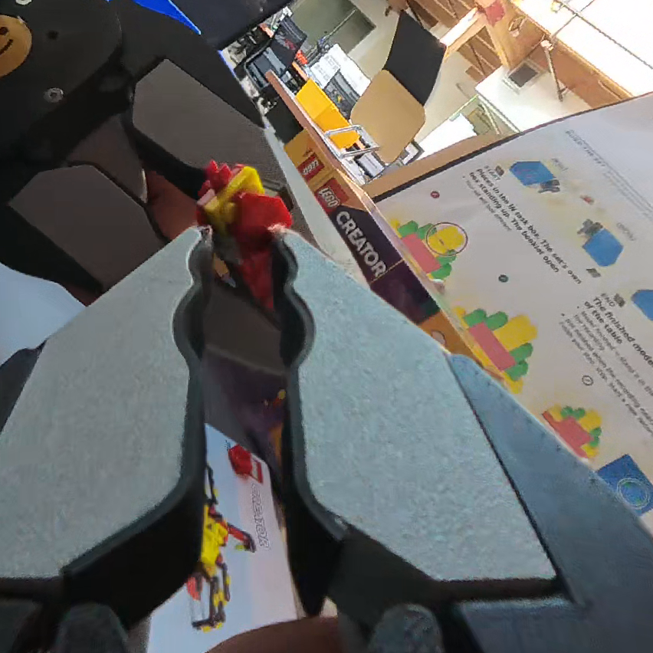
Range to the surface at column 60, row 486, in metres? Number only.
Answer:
0.071
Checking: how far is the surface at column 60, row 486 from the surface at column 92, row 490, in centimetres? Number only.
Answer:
0.4
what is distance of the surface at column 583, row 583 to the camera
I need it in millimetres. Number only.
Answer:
70
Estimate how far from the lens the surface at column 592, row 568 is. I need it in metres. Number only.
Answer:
0.071
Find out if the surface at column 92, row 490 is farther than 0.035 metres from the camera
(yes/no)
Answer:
yes
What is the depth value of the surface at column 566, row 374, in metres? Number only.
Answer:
0.428
